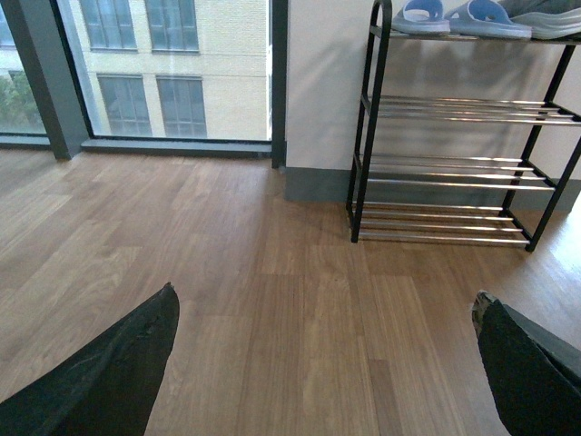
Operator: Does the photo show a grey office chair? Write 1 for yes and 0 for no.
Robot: 0
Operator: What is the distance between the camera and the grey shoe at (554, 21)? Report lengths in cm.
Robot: Approximately 69.7 cm.
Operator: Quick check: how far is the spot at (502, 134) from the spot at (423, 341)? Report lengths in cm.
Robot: Approximately 70.1 cm.
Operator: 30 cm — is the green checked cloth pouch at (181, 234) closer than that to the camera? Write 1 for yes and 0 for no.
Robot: I'd need a view that shows the green checked cloth pouch, and this one doesn't.
